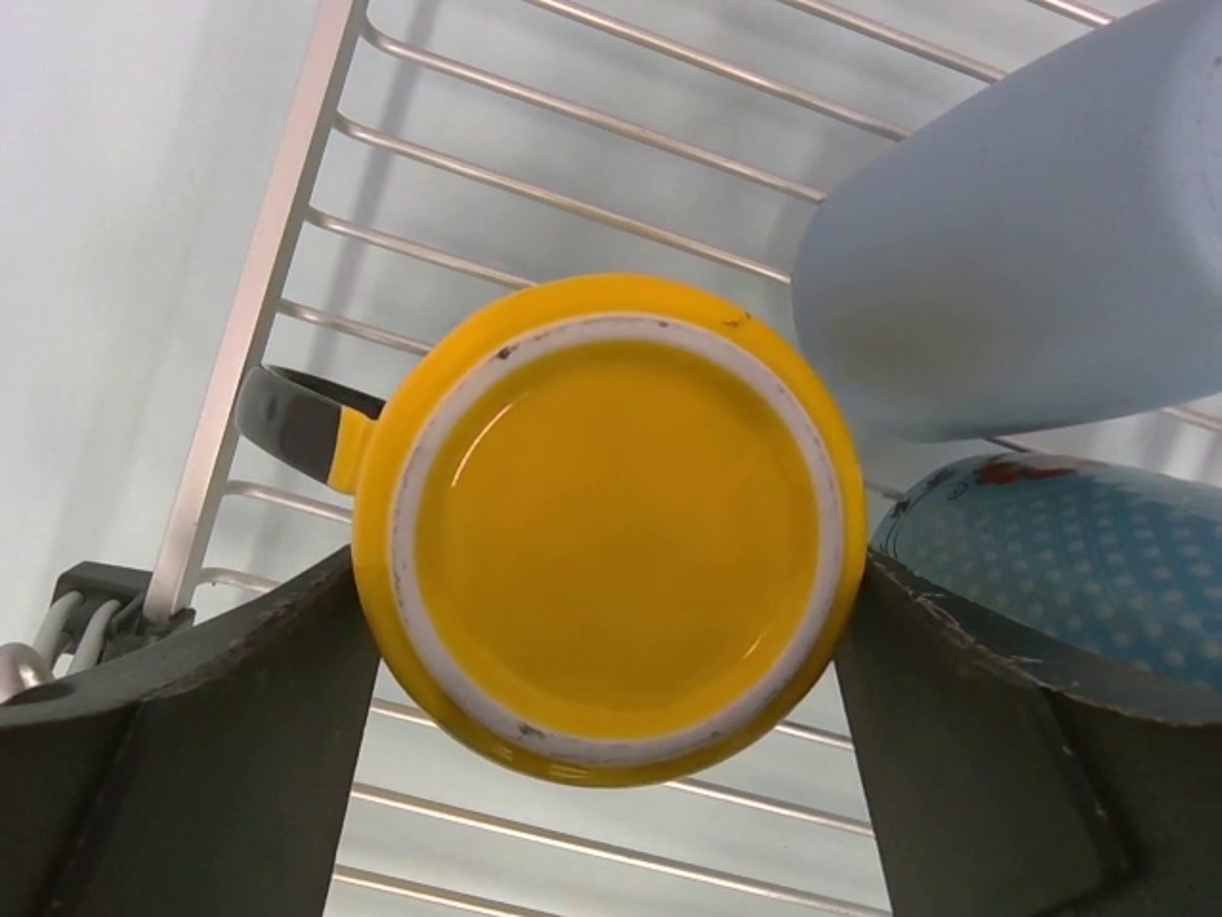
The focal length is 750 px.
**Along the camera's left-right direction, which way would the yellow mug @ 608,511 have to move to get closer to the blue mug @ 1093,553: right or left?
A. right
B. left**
A

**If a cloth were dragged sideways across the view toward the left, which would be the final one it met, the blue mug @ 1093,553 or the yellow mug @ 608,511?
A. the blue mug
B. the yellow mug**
B

